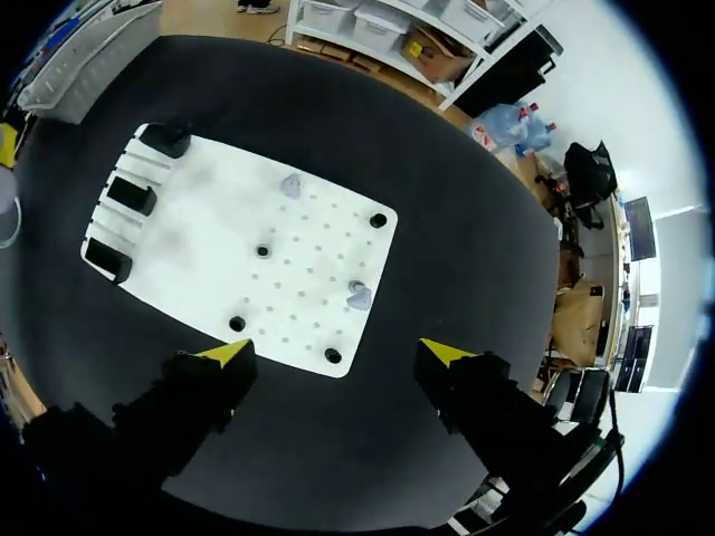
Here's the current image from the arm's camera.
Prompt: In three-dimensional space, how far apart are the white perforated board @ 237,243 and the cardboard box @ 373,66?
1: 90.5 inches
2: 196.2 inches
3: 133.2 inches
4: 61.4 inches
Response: 4

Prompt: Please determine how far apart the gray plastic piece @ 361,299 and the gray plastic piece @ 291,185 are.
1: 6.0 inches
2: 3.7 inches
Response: 2

